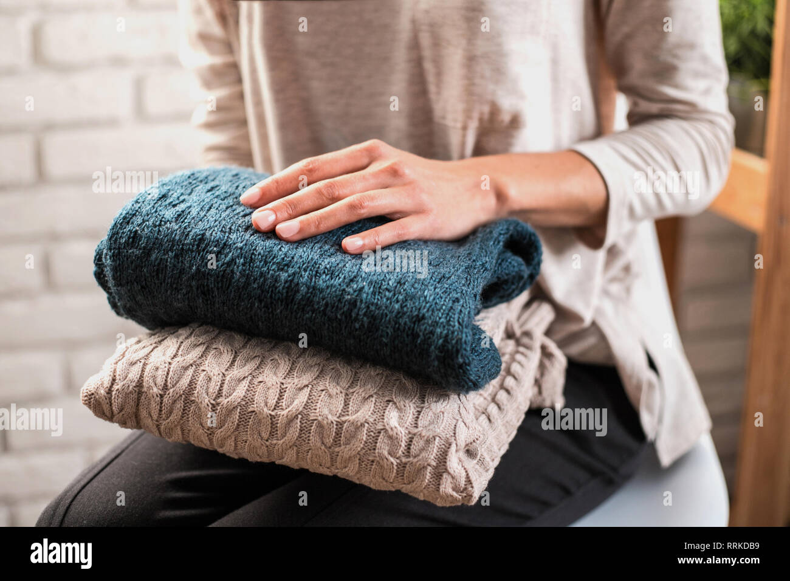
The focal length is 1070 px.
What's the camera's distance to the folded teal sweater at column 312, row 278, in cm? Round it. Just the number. 65
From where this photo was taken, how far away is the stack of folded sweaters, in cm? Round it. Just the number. 67
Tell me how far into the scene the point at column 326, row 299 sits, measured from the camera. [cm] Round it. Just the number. 65
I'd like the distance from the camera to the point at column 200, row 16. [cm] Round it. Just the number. 90
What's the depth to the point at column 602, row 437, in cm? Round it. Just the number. 83
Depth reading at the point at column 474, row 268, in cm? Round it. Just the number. 68
